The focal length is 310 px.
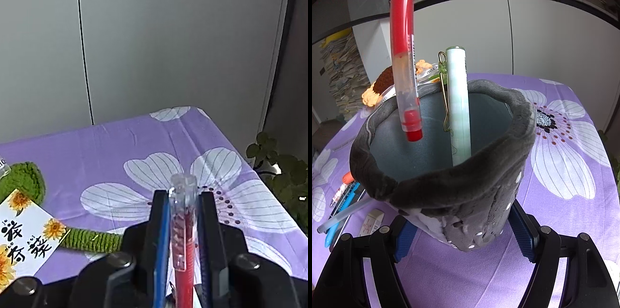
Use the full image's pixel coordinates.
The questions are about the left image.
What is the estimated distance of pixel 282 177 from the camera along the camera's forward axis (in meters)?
0.683

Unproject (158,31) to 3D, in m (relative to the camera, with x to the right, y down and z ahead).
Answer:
(0.008, -0.277, 0.663)

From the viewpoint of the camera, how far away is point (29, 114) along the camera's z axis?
680mm

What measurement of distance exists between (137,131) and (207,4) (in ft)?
1.246

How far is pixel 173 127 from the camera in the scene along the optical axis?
1.659 ft

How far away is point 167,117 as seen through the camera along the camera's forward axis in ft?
1.731

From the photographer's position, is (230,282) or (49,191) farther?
(49,191)

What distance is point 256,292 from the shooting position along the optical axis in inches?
2.80

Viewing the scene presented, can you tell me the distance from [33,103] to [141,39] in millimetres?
287

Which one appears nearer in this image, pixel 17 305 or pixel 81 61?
pixel 17 305

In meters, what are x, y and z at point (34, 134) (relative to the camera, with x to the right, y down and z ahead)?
(-0.293, -0.042, 0.719)

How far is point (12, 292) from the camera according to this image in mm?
70

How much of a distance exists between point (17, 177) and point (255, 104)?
75.8 cm

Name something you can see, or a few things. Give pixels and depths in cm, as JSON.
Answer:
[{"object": "red pen", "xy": [182, 262], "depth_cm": 12.4}]

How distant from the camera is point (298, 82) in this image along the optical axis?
0.844 metres

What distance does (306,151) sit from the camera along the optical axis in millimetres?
888

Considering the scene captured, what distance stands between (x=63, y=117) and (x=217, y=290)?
27.36 inches

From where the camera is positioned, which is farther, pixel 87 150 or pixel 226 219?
pixel 87 150
